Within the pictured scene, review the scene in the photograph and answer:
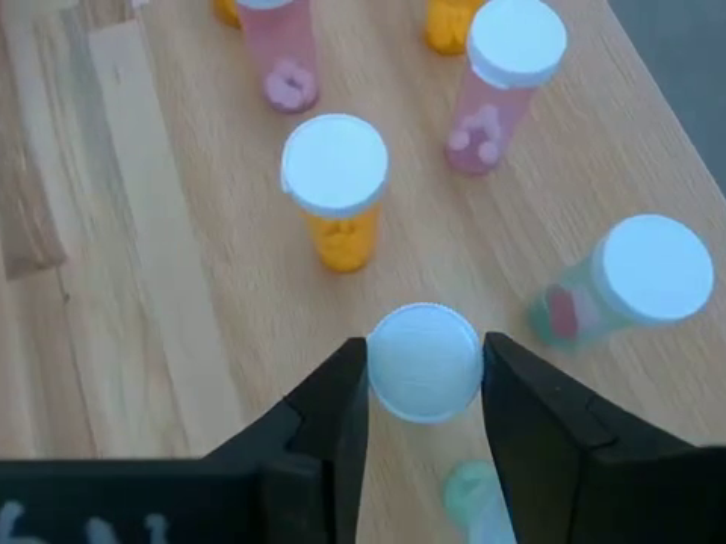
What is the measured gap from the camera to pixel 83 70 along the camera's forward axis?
377 millimetres

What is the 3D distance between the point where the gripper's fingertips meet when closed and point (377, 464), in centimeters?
6.5

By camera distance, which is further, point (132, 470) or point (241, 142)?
point (241, 142)

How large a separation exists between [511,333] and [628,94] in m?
0.115

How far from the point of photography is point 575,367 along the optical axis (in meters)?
0.167

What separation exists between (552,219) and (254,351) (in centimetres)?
11.9

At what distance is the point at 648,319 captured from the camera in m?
0.114

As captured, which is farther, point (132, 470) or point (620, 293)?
point (620, 293)

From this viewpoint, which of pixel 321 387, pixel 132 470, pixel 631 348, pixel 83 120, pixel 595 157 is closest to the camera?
pixel 132 470

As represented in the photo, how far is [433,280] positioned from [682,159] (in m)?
0.113

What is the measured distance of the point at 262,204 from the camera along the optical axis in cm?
18.5

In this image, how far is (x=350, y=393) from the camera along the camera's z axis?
0.080 meters

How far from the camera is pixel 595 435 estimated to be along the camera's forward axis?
6.2 centimetres

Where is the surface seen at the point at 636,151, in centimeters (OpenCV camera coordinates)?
(10.9, -4.8, 19.1)

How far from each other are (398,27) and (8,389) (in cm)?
31.3

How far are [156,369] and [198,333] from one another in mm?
34

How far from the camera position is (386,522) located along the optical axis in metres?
0.152

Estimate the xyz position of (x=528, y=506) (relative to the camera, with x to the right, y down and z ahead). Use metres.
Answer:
(0.027, 0.039, 0.079)

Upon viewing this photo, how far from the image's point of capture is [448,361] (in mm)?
101

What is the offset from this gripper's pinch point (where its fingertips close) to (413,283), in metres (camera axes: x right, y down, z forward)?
(0.005, -0.015, 0.067)

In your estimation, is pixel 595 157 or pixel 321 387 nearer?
pixel 321 387

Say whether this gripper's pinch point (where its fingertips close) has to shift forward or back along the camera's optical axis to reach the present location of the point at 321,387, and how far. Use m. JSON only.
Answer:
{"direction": "back", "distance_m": 0.030}

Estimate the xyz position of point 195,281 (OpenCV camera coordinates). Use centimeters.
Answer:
(-11.1, 0.7, 32.8)

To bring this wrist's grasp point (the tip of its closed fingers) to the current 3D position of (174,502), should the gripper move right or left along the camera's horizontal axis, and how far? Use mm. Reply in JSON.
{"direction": "left", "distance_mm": 27}

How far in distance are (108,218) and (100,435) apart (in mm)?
145

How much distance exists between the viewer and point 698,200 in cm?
18.5

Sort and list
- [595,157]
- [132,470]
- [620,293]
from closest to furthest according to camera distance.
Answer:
[132,470]
[620,293]
[595,157]
